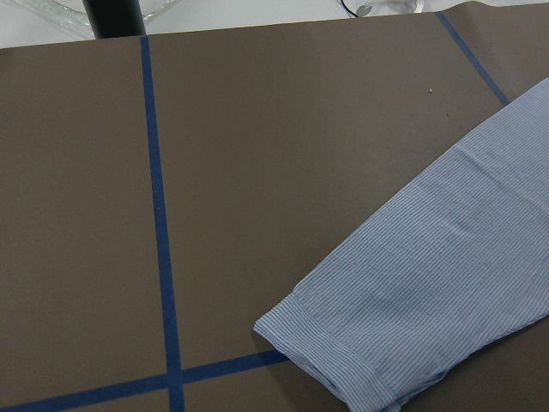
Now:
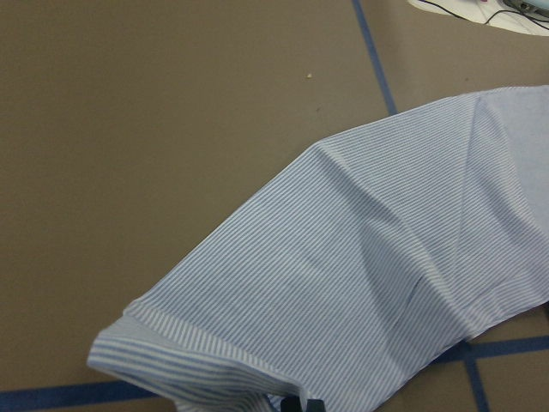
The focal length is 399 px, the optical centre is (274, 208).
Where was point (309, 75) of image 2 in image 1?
[430, 90]
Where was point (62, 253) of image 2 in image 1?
[323, 254]
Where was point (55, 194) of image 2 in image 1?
[301, 217]
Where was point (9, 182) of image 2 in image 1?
[272, 215]
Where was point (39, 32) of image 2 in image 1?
[241, 109]
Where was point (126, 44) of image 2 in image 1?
[297, 102]
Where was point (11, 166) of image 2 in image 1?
[268, 205]
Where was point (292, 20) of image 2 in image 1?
[400, 48]
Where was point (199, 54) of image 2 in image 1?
[347, 96]
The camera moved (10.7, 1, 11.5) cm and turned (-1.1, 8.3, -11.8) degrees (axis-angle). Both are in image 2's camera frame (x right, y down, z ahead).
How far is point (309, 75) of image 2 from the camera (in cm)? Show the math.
Same point in image 1: (430, 90)
Lens distortion: small
Without the rotation = (430, 90) rotated by (1.1, -8.3, 11.8) degrees = (388, 115)
Disparity in x = 388 - 309 = 79 px
Pixels from centre = 388 - 274 = 114 px
Depth = (focal length * move right - pixels from centre * move ahead) / disparity = (399 * 10.7 - 114 * 11.5) / 79 = (4269.3 - 1311) / 79 = 2958.3 / 79 = 37.4 cm
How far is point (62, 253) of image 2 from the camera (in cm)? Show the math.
Same point in image 1: (323, 254)
Lens distortion: small
Without the rotation = (323, 254) rotated by (1.1, -8.3, 11.8) degrees = (256, 249)
Disparity in x = 256 - 62 = 194 px
Pixels from centre = 256 - 274 = -18 px
Depth = (focal length * move right - pixels from centre * move ahead) / disparity = (399 * 10.7 - (-18) * 11.5) / 194 = (4269.3 - (-207)) / 194 = 4476.3 / 194 = 23.1 cm
